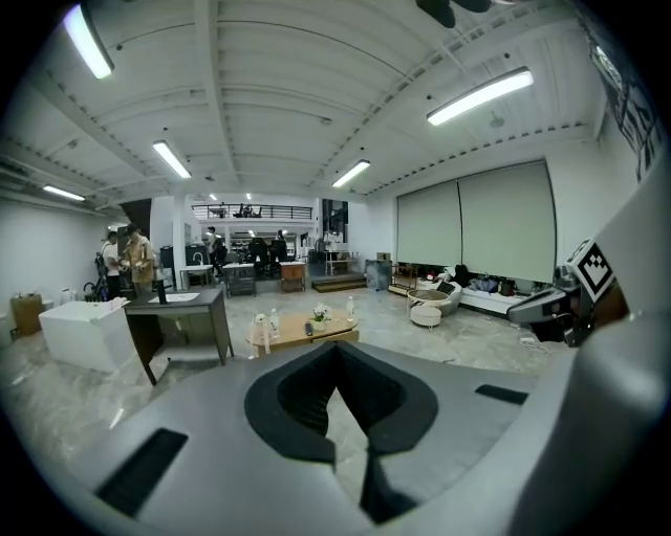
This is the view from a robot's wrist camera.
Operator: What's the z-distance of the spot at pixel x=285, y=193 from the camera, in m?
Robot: It's about 3.946 meters away.
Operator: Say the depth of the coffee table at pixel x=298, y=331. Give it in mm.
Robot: That's 1215 millimeters.
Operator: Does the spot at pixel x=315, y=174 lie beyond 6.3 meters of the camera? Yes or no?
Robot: no
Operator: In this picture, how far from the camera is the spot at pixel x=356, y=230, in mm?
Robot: 5567 millimeters or so.
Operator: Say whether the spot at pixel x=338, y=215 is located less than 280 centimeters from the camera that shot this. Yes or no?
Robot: no
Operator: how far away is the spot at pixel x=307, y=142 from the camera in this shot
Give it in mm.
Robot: 2209 millimeters.
